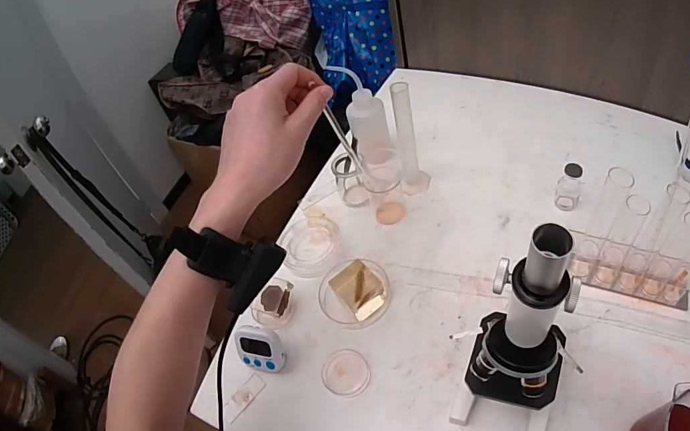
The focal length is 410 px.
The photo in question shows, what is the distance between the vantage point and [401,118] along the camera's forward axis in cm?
56.6

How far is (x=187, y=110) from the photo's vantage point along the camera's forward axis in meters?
1.373

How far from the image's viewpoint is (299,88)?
0.404 m

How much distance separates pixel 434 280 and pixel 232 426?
1.104 feet

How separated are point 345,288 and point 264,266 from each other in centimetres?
16.8

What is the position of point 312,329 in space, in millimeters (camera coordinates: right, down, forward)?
(-46, 150, 531)

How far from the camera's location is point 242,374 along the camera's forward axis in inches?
19.87

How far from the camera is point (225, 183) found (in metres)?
0.338

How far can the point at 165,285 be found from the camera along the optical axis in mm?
315

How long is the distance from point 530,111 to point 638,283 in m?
0.407

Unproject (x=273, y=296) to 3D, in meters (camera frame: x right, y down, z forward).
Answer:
(-0.100, 0.107, 0.546)

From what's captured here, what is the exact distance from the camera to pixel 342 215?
2.117 feet

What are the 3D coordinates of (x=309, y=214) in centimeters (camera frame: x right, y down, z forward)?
(-5.8, -0.3, 66.4)

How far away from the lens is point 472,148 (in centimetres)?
68.2

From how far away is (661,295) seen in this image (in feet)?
1.384

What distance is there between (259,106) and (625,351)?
492 millimetres
